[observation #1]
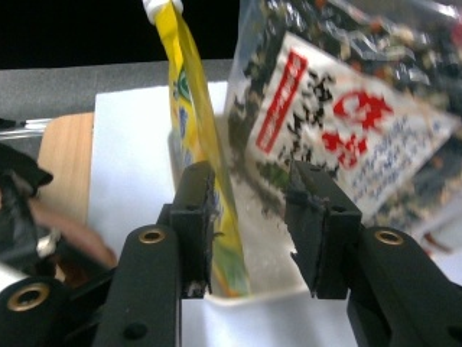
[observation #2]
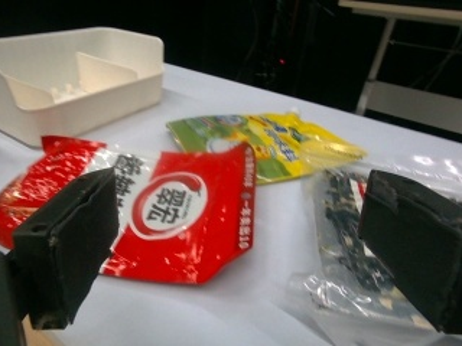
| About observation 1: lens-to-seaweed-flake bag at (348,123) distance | 178 mm |
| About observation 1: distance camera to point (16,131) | 1204 mm |
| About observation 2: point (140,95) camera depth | 430 mm |
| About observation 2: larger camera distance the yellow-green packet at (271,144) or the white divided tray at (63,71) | the white divided tray |
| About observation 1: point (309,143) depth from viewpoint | 201 mm |
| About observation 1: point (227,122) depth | 249 mm |
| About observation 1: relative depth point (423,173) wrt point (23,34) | -941 mm |
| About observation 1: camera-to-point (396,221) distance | 205 mm |
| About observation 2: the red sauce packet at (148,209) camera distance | 261 mm |
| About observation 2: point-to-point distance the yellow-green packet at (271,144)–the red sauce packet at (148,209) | 165 mm |
